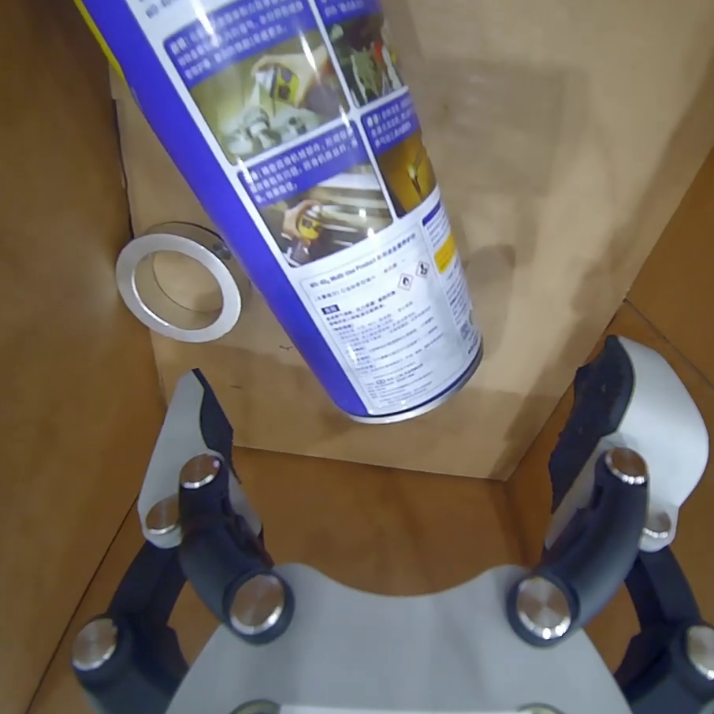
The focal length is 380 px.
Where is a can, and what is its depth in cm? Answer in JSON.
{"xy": [258, 62], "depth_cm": 7.1}
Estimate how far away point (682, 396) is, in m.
0.081
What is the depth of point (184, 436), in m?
0.092
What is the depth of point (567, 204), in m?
0.149
